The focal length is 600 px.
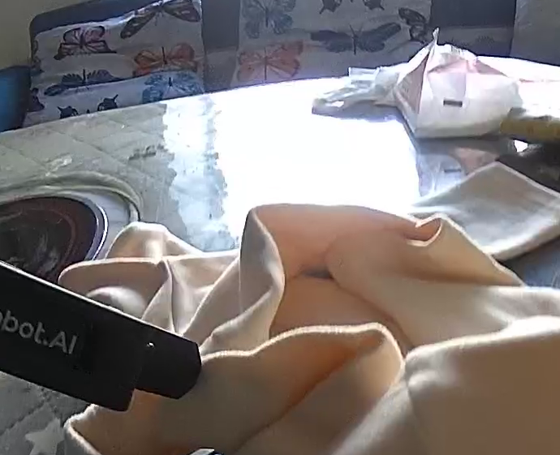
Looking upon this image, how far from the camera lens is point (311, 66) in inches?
72.27

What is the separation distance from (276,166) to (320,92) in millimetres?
191

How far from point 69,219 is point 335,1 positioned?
5.092 feet

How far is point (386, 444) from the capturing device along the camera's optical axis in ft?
0.481

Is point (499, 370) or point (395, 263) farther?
point (395, 263)

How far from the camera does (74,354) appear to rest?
125 millimetres

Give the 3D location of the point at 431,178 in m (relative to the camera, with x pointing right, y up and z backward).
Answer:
(0.105, 0.035, -0.414)

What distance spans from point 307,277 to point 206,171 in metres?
0.234

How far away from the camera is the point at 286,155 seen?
0.487m

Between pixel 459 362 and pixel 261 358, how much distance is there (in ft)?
0.192

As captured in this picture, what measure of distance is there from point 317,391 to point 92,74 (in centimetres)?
191.2

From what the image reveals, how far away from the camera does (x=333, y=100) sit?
58.1cm

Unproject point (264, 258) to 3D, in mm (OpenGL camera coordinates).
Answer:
(-6, -11, -221)

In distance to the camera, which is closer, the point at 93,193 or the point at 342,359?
the point at 342,359

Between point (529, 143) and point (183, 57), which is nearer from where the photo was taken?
point (529, 143)

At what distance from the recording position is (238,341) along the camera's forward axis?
0.194 m

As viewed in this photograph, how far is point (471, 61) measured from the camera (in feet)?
1.467

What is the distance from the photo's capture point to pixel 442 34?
1862 mm

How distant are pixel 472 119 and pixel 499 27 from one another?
1.606 metres

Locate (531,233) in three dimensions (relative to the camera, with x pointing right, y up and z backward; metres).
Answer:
(0.137, -0.002, -0.312)

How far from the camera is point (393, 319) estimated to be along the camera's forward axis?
25.5 cm

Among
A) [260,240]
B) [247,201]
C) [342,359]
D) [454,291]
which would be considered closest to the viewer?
[342,359]

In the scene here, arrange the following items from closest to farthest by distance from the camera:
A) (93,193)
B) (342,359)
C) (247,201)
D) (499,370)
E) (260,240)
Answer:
(499,370), (342,359), (260,240), (247,201), (93,193)
